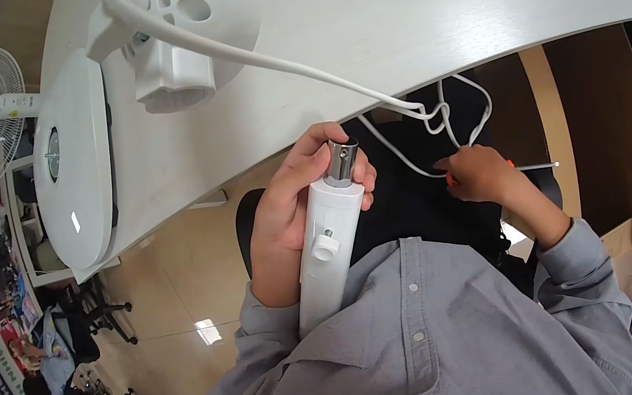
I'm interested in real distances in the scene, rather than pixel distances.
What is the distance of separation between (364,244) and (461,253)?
0.147 metres

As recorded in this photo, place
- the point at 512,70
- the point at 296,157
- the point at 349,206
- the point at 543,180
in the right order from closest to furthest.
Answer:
the point at 349,206, the point at 296,157, the point at 543,180, the point at 512,70

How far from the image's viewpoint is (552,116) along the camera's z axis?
35.9cm

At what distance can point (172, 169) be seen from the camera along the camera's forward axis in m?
0.309

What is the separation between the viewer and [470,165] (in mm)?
327

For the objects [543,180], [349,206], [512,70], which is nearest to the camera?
[349,206]

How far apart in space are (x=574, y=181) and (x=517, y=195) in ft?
0.949

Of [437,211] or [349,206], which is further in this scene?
[437,211]

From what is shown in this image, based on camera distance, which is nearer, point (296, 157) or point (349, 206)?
point (349, 206)

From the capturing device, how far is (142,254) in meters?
1.387

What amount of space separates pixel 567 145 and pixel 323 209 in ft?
1.658

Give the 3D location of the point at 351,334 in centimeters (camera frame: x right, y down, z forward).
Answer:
(3.2, 14.0, 25.9)

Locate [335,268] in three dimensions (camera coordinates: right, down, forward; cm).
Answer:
(1.8, 6.9, 26.4)

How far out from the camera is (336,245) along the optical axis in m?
0.221

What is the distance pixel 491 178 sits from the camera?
29.3 cm

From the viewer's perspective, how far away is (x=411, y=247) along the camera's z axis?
1.158 feet

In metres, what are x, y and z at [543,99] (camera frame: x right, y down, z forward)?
(0.409, -0.182, 0.356)

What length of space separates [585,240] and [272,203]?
15.14 inches

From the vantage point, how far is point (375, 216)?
0.462 m

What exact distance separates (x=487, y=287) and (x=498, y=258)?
0.399 feet

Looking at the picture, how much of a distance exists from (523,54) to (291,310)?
1.883 feet

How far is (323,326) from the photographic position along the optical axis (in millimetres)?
275
